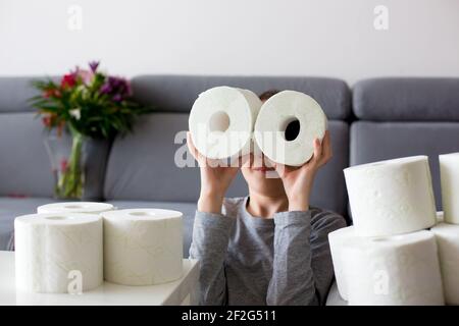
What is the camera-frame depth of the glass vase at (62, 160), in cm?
264.8
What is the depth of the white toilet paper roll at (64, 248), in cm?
89.6
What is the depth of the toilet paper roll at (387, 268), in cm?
94.5
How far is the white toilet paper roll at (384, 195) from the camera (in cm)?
104.4
